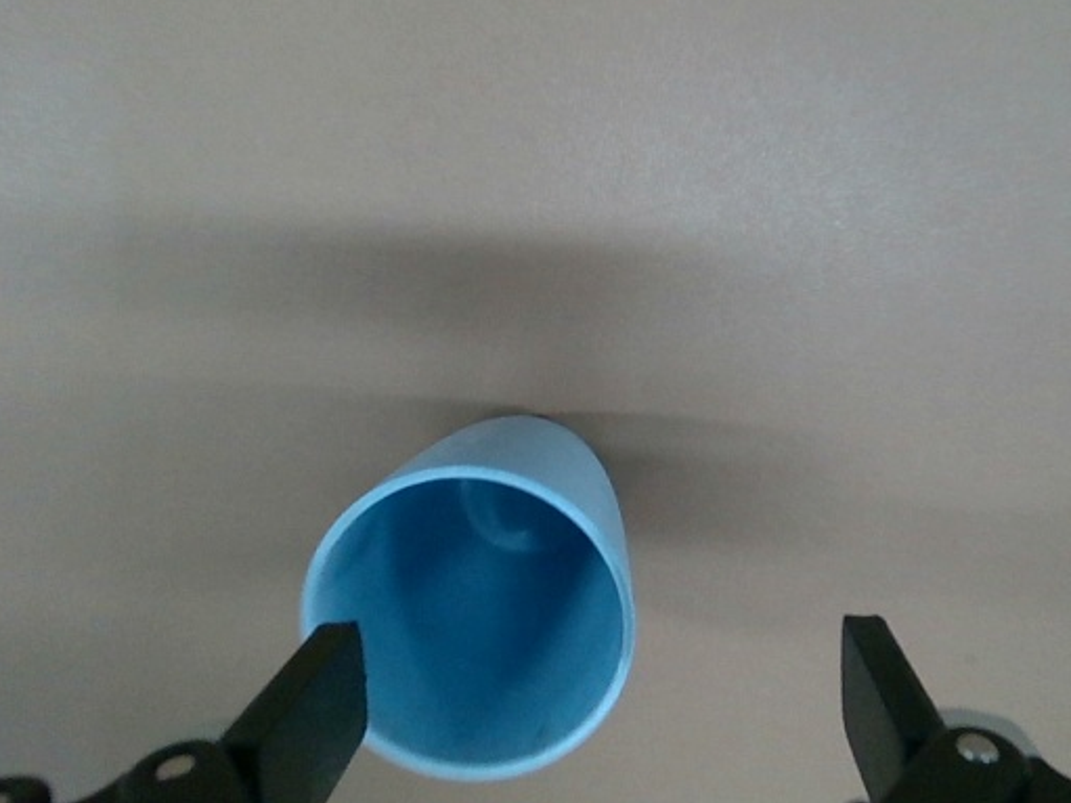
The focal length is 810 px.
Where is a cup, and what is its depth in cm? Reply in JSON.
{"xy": [476, 567], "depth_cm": 27.5}
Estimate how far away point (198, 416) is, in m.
0.280
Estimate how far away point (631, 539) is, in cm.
28.8
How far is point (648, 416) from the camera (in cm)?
28.1
